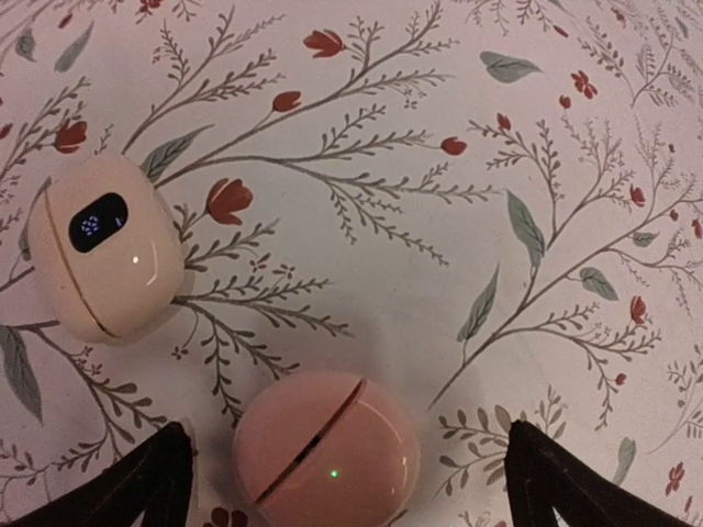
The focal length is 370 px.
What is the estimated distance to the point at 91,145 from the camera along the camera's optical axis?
112 mm

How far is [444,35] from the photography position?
13.9 centimetres

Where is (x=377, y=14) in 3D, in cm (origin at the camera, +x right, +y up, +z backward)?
(1.2, 10.5, -13.8)

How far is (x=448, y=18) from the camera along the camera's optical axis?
14.3 cm

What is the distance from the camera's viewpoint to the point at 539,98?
0.14 metres

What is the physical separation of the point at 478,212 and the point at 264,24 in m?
0.11

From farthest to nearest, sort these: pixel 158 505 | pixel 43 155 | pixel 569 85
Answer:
1. pixel 569 85
2. pixel 43 155
3. pixel 158 505

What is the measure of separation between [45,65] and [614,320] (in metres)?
0.27

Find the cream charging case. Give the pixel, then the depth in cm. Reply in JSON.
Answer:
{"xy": [99, 247], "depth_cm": 8.4}

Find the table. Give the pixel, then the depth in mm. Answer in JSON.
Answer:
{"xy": [363, 296], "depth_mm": 112}

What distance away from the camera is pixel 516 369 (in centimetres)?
11.3

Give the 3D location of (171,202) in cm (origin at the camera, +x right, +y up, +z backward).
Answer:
(-5.7, 1.8, -11.1)

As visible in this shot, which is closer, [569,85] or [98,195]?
[98,195]

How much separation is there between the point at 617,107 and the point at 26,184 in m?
0.27

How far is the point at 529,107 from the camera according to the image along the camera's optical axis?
13.7 cm

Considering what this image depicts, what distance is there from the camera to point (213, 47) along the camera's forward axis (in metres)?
0.12

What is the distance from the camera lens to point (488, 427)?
108mm

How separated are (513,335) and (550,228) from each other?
4.3 centimetres
